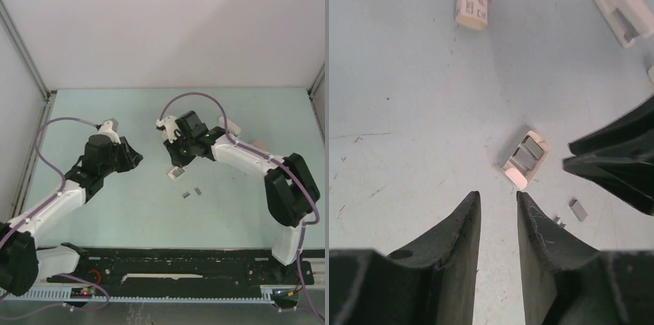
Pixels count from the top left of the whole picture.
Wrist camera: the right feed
Along the gripper's pointing direction, how far is the fingertip plane from the white stapler at (627,17) (cm)? Number only. Answer: 33.9
sideways offset the white stapler at (627,17) vs gripper
Report lengths in cm. Answer: right 18.2
